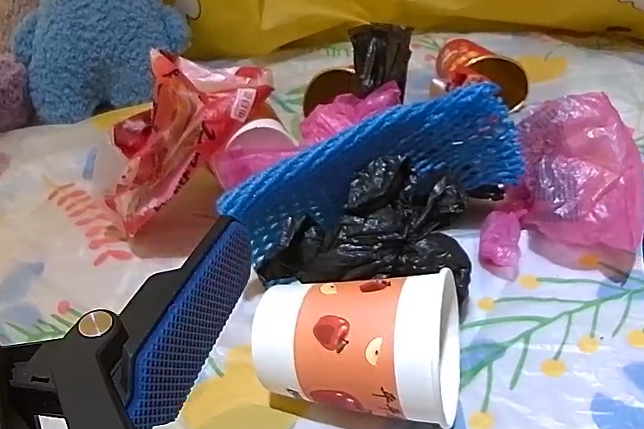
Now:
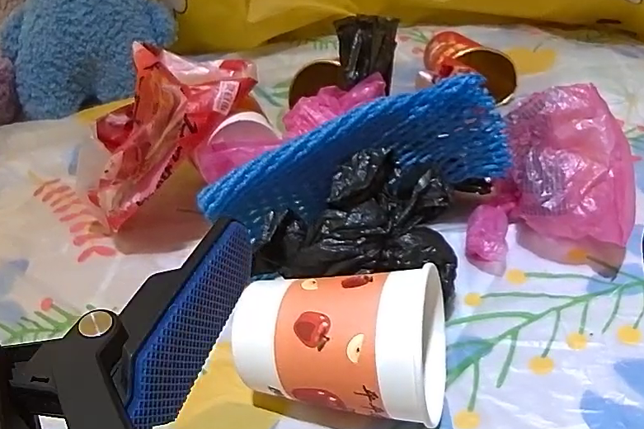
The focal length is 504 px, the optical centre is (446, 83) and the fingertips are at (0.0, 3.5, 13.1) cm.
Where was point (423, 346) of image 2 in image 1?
[439, 349]
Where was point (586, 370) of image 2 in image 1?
[597, 373]
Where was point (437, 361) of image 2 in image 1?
[452, 364]
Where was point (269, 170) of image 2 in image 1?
[287, 177]
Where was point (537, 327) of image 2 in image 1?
[549, 331]
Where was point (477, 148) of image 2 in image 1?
[490, 156]
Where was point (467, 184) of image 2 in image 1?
[481, 191]
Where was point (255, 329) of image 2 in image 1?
[274, 332]
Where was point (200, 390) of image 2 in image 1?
[214, 391]
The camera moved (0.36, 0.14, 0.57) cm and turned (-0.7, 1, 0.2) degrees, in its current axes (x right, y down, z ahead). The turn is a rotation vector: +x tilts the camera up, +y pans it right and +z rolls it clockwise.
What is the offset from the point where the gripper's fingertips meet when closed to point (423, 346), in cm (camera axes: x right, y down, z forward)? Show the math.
Same point in image 1: (439, 349)
Lens distortion: too large to triangulate
Depth by eye ≈ 16.4 cm
Right of the camera ≈ -0.8 cm
Down from the camera ≈ 9.5 cm
From the fingertips = (right, down, depth) − fingertips = (-0.8, 9.5, 16.4) − (0.0, 3.5, 13.1) = (-0.8, 6.0, 3.3) cm
Between the fingers? no
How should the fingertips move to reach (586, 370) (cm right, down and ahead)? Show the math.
Same point in image 1: (597, 373)
Lens distortion: too large to triangulate
Depth by eye ≈ 20.9 cm
Right of the camera ≈ 6.8 cm
Down from the camera ≈ 14.0 cm
From the fingertips = (right, down, depth) − fingertips = (6.8, 14.0, 20.9) − (0.0, 3.5, 13.1) = (6.8, 10.5, 7.8) cm
Between the fingers? no
